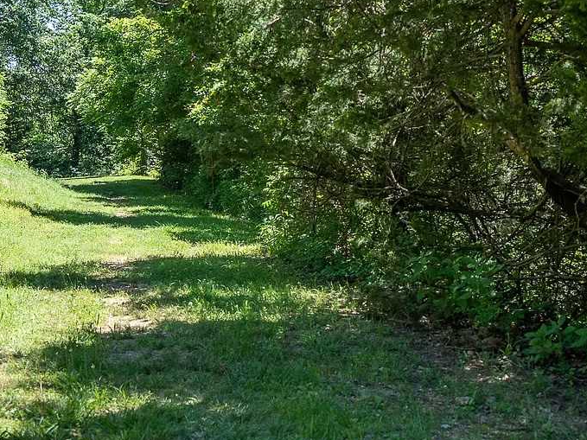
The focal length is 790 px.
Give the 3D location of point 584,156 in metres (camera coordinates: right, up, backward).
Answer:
(1.98, 0.46, -5.90)

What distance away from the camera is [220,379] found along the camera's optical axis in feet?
20.3

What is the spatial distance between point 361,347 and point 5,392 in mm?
3319

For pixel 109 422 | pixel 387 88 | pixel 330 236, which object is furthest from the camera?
pixel 330 236

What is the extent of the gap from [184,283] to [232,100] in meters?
2.58

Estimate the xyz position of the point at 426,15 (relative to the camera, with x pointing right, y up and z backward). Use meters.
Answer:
(1.10, 1.74, -6.84)

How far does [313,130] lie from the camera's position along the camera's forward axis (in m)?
9.19

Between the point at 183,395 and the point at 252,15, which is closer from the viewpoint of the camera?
the point at 183,395

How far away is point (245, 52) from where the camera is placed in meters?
9.13

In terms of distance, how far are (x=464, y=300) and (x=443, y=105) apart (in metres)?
1.83

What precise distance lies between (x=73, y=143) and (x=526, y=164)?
181ft

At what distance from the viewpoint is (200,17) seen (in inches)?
433

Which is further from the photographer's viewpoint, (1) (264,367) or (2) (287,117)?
(2) (287,117)

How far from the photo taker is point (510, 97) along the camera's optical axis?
6.80 m

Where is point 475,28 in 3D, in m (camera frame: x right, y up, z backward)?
(1.53, 1.66, -7.03)

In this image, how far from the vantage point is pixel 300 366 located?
6.64m

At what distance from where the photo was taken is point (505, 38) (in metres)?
6.72

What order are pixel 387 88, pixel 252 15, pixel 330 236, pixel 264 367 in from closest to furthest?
pixel 264 367 → pixel 387 88 → pixel 252 15 → pixel 330 236

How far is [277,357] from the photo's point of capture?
22.7 feet

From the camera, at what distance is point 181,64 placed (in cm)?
1417

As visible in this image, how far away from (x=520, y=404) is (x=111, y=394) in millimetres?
2901

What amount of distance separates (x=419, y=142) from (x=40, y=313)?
173 inches

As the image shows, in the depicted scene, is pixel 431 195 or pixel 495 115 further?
pixel 431 195
